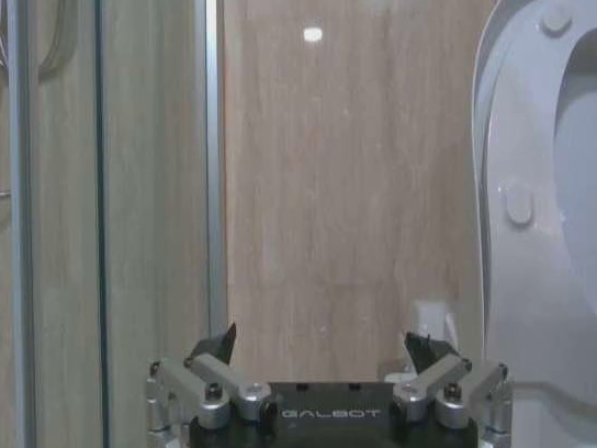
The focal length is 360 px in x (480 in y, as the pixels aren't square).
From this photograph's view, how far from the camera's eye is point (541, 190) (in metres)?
0.351

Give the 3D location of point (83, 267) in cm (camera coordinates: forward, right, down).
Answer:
(42.1, -25.1, 3.8)

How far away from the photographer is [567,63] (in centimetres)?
42.9

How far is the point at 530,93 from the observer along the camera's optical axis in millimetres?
387

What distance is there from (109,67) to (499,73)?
18.64 inches

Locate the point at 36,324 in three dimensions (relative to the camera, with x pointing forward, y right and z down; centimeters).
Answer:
(34.7, -25.2, 7.3)

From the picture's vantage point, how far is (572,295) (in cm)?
32.5

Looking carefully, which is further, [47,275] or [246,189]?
[246,189]

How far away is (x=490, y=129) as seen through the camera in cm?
36.4

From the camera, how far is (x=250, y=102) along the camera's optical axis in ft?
2.342

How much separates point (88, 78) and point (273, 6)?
1.363ft

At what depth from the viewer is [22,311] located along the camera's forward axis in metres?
0.328

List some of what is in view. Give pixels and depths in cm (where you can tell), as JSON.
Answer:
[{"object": "glass shower door", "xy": [58, 236]}, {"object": "raised lid", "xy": [502, 180], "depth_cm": 34.8}]

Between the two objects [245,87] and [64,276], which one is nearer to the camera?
[64,276]

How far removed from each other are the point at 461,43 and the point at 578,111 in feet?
1.006

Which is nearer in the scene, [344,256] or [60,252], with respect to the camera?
[60,252]

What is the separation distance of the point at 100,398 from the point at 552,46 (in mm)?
657

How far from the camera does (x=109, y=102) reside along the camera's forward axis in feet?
1.520
